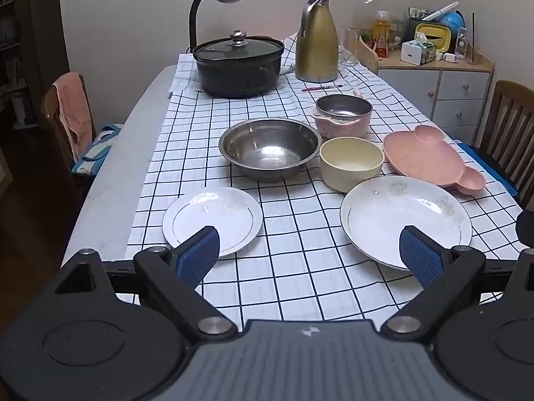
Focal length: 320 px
**Question:** From the camera's point of view, does the gold jug need to move closer or farther to get to the steel bowl at column 269, row 148?
**Answer:** closer

**Question:** When the gold jug is moved to the small white plate at column 378, row 207, is the motion up or down in the image?
**Answer:** down

**Question:** does moving the small white plate at column 378, row 207 to the gold jug mean bringing it closer to the camera or farther from the camera?
**Answer:** farther

